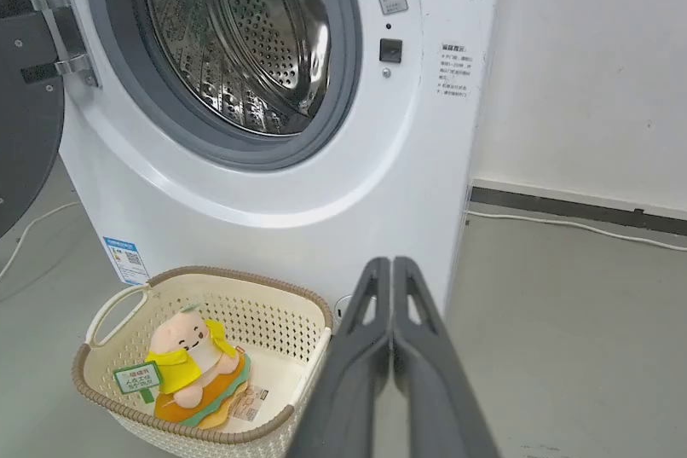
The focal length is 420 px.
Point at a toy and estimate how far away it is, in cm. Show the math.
Location: (203, 367)
Edge pixels: (150, 344), (234, 398)
Span in the image = √((234 − 150)² + (398 − 344)²) = 100 px
Real span ≈ 13.6 cm
Distance from the camera = focal length × real span ÷ span in the image = 420 × 13.6 ÷ 100 = 57.1 cm
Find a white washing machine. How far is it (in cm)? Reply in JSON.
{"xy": [271, 186], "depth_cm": 56.0}
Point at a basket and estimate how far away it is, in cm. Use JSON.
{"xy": [271, 314], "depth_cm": 65.0}
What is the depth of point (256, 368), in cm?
66.7
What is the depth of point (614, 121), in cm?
86.8
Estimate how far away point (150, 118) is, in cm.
55.7
